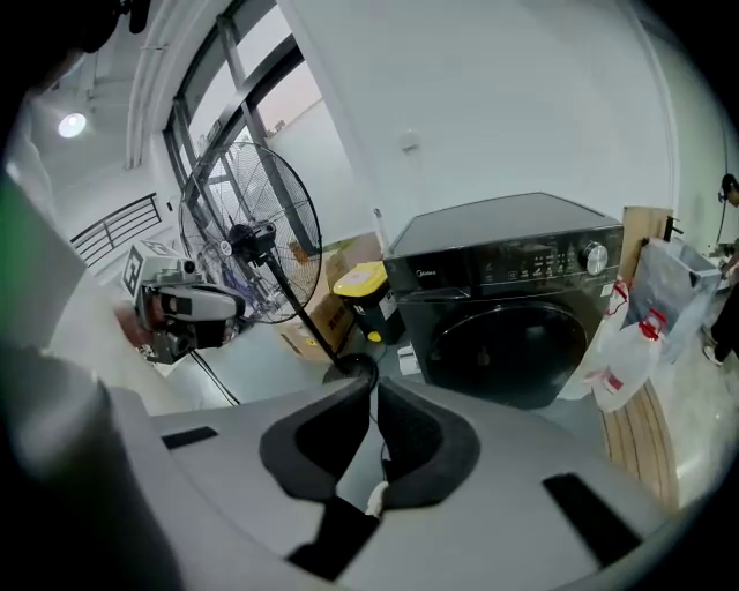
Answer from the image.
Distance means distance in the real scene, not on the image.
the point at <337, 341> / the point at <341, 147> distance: 1.60 meters
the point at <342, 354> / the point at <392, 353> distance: 0.41 meters
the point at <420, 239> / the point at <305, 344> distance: 1.18 meters
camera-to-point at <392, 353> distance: 1.25 meters
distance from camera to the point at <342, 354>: 1.37 meters
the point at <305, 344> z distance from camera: 1.27 meters
